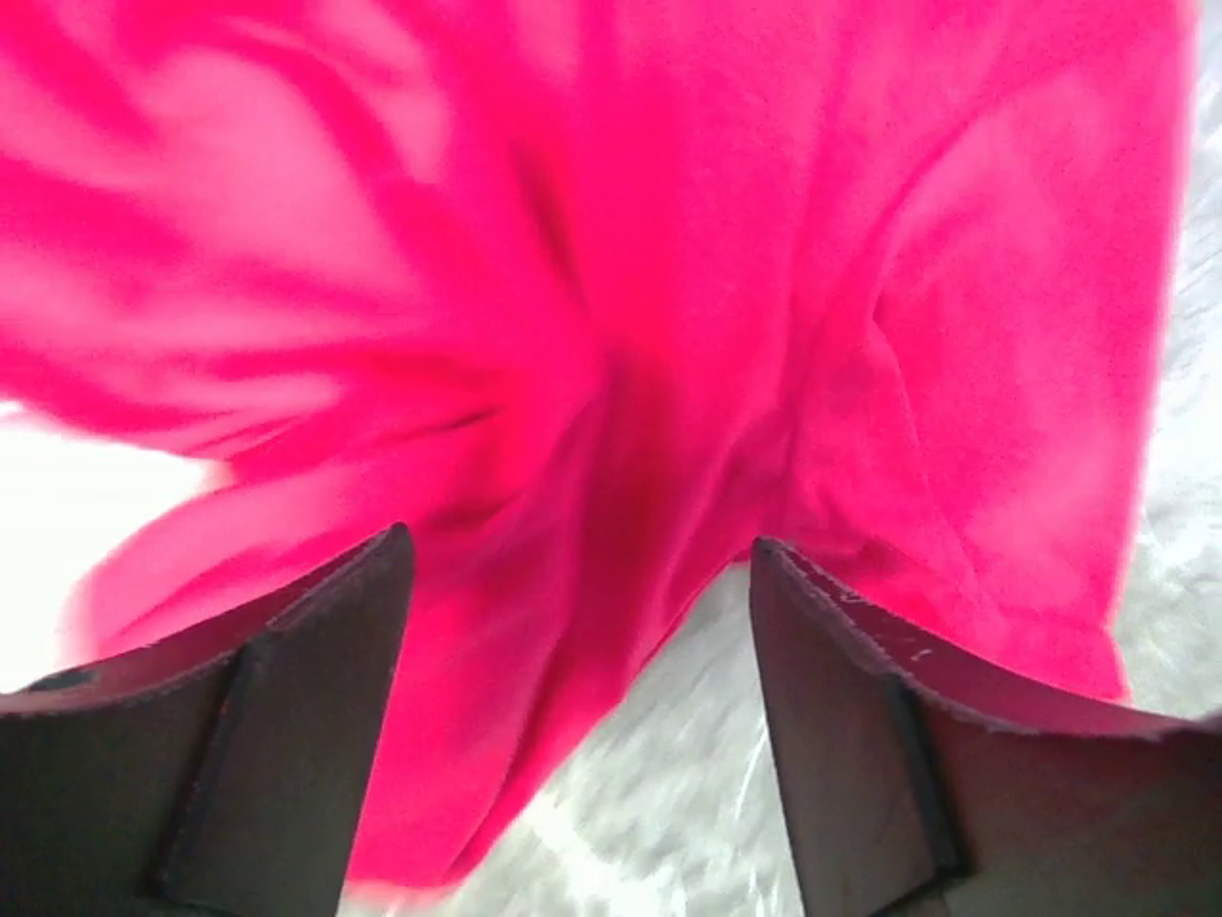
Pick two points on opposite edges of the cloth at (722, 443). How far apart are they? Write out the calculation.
Physical size ≈ 29.3 cm
Edges: (134, 443), (1142, 443)
Size in the image = 1142 − 134 = 1008 px
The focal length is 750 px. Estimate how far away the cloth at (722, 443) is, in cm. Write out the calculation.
Depth = focal length × physical size ÷ size in the image = 750 × 29.3 ÷ 1008 = 21.8 cm
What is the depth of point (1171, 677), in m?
0.244
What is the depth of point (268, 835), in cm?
8.9
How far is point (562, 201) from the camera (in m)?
0.198
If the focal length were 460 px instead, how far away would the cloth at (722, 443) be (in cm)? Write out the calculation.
Depth = focal length × physical size ÷ size in the image = 460 × 29.3 ÷ 1008 = 13.4 cm
